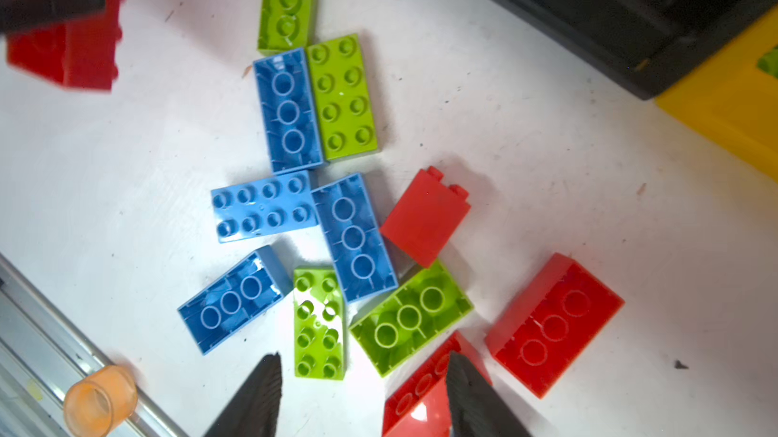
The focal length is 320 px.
If the green brick at <429, 304> should be pushed toward the blue lego at <255, 284>, do the fingers go on its left or right side in the camera image?
Answer: right
In a horizontally flipped copy of this image, which side of the blue lego at <255, 284> would the green brick at <429, 304> be on, right or left?
Answer: left
